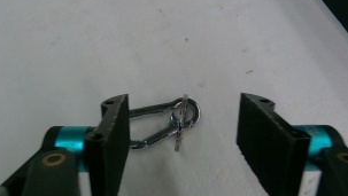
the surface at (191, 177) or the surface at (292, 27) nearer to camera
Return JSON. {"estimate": "surface at (191, 177)"}
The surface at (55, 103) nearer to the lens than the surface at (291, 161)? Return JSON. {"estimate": false}
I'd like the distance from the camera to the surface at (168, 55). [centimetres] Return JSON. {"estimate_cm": 15.8}
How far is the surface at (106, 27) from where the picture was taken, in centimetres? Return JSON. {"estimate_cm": 16.0}
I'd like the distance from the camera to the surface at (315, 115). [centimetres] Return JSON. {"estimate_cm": 15.6}
